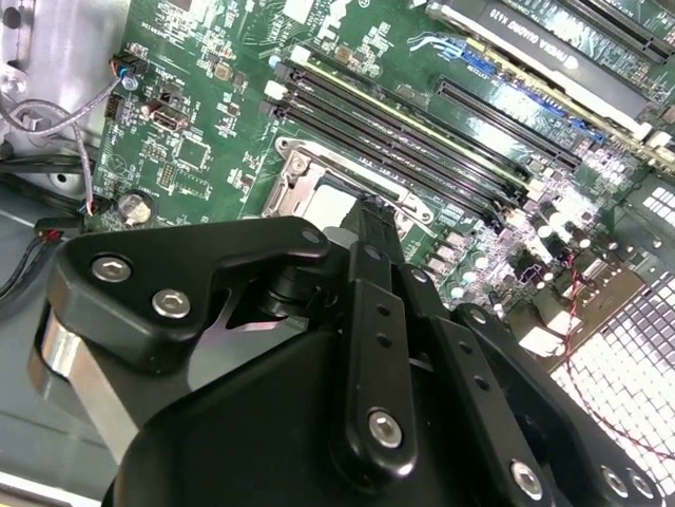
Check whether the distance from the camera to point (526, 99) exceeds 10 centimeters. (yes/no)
yes
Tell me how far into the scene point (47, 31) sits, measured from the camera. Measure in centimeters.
I'd say 22.6 centimeters.
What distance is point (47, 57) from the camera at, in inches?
9.1 inches, roughly.
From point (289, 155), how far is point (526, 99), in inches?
It comes to 5.1 inches.
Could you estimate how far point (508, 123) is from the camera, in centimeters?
It's 22.1 centimeters away.
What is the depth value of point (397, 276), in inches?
4.9 inches or so.
